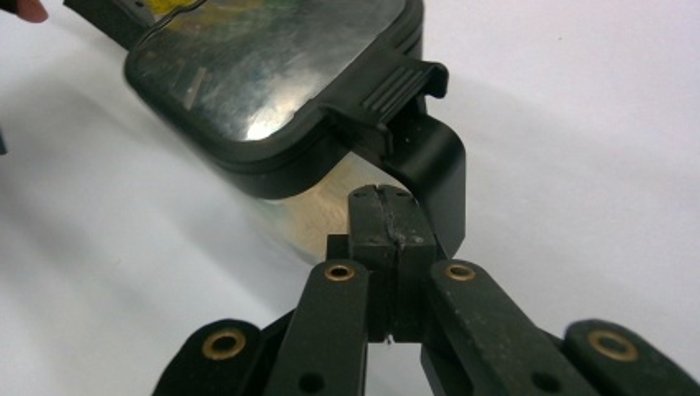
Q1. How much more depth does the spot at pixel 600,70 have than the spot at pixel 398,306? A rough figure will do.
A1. Around 0.10 m, I think.

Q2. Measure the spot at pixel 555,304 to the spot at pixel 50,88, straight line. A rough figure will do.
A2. Approximately 0.35 m.

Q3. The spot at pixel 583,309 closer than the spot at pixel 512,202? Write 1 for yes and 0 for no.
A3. 1

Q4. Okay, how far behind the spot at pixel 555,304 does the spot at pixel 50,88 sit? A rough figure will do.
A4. Depth difference is 0.13 m.

